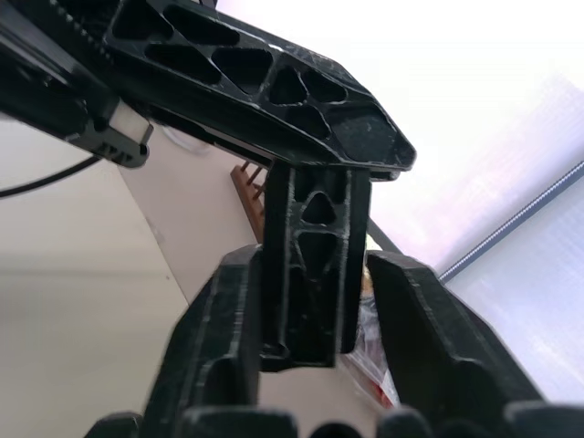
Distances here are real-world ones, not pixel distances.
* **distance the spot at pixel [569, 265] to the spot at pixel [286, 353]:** 738 mm
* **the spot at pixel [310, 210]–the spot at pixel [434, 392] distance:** 47 mm
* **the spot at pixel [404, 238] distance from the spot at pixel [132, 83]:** 767 mm
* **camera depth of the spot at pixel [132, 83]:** 77 mm
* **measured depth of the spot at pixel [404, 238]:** 786 mm
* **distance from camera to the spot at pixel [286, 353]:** 95 mm
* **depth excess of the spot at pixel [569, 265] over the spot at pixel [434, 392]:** 568 mm
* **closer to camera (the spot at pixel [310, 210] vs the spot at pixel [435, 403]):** The spot at pixel [435, 403]
